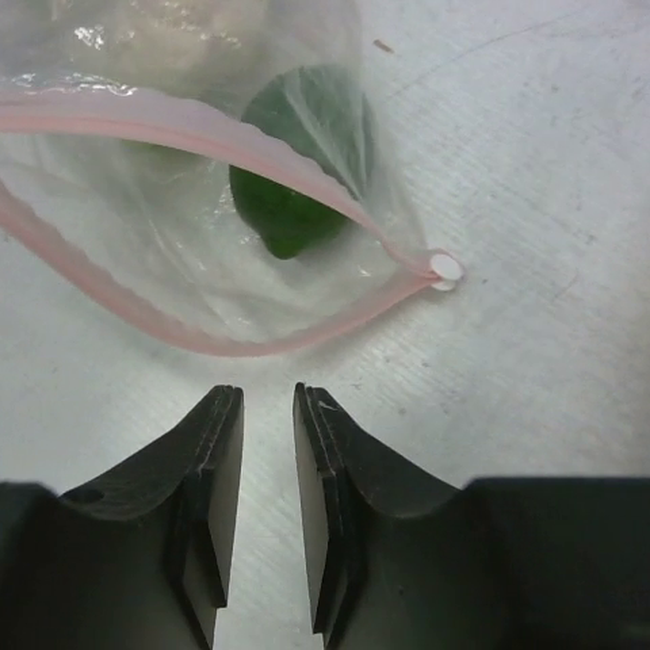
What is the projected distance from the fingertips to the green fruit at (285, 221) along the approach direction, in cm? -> About 10.4cm
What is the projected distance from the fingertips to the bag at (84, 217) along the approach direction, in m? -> About 0.146m
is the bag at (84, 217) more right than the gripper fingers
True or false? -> False
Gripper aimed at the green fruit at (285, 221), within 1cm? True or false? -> False
